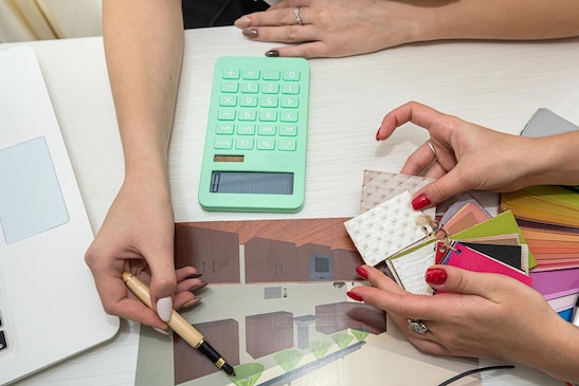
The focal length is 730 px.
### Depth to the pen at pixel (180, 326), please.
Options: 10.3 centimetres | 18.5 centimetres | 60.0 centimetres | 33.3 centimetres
60.0 centimetres

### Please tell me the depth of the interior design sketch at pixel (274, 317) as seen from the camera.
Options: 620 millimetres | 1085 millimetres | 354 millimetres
620 millimetres

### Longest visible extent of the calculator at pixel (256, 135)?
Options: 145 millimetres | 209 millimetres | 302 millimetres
145 millimetres

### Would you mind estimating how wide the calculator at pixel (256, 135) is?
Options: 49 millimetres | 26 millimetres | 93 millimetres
93 millimetres

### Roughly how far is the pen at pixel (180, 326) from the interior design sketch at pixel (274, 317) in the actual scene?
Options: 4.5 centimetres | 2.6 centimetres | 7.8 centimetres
7.8 centimetres

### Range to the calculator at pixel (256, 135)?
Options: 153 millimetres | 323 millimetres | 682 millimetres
682 millimetres

